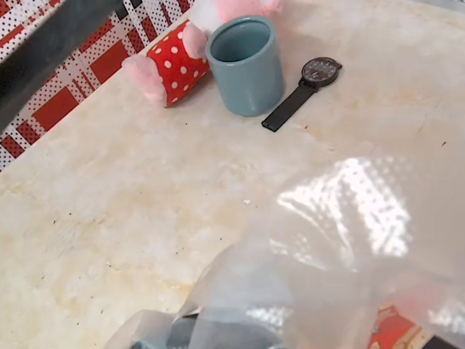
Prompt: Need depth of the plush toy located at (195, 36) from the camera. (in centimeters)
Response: 44 cm.

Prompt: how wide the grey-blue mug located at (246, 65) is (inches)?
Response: 3 in.

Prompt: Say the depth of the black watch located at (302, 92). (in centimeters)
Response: 45 cm.

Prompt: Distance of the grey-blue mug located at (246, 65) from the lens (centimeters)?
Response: 40 cm.

